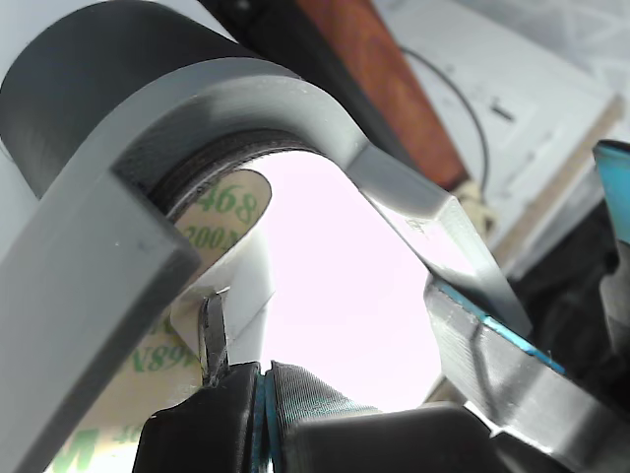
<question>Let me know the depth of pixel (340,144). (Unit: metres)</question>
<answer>0.125 meters.</answer>
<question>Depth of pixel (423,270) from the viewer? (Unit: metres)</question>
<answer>0.161 meters.</answer>
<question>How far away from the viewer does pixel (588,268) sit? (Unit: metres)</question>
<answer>2.089 meters.</answer>
